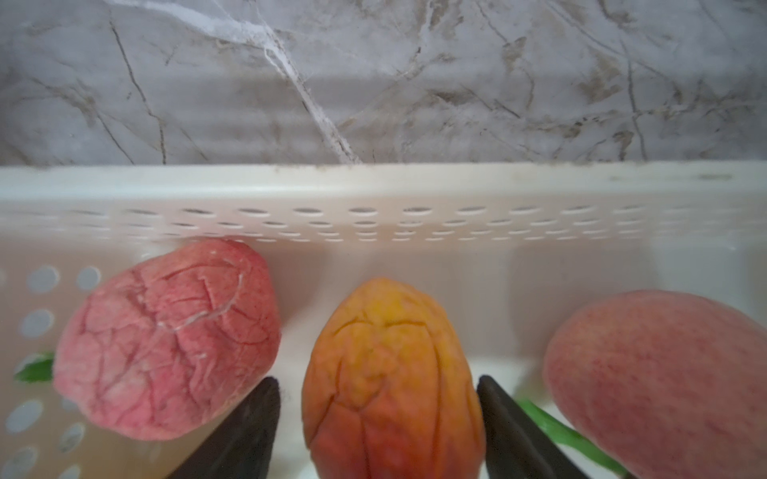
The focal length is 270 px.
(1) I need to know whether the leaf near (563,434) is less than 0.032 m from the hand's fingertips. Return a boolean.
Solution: false
